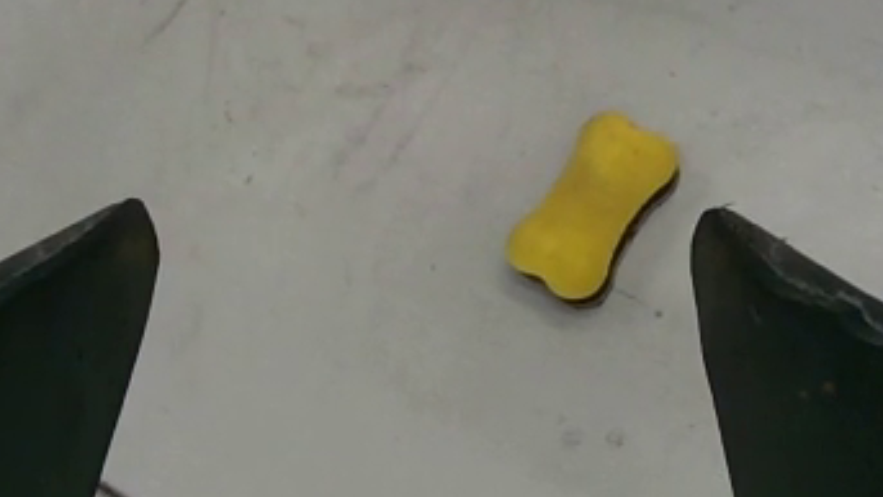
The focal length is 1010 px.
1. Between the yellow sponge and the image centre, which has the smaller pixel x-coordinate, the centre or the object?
the centre
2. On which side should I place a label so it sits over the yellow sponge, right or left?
right
